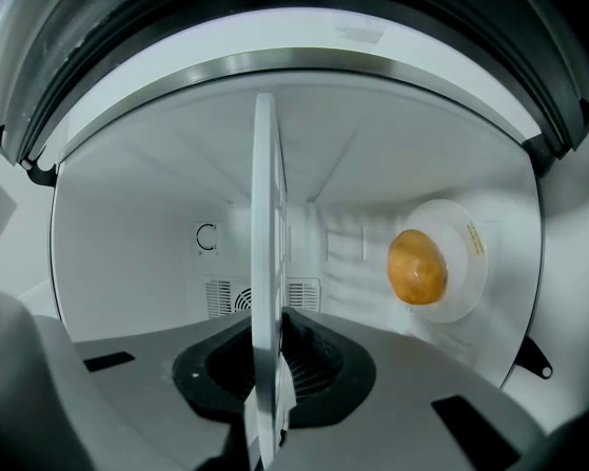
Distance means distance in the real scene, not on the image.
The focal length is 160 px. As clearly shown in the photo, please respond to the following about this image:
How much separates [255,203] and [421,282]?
7.49 inches

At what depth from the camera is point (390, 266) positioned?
7.35 inches

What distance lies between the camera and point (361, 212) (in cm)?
25.4

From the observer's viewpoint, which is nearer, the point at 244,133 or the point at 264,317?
the point at 264,317

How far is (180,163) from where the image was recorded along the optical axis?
107mm

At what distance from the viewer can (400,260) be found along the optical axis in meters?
0.17

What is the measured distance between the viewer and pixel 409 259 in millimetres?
164

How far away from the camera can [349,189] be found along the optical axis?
174mm

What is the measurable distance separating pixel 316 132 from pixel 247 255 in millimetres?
213

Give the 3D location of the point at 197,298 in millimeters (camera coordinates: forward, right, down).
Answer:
(251, -177, 119)

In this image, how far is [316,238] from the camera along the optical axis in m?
0.26

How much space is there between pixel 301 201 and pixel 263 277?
7.80 inches

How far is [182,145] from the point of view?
90 millimetres

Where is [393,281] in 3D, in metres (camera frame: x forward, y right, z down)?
(0.177, 0.122, 0.057)

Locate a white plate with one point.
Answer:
(465, 268)

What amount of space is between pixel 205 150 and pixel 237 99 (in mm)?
53

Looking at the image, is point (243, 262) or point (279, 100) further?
point (243, 262)

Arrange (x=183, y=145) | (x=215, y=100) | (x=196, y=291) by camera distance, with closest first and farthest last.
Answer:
(x=215, y=100)
(x=183, y=145)
(x=196, y=291)
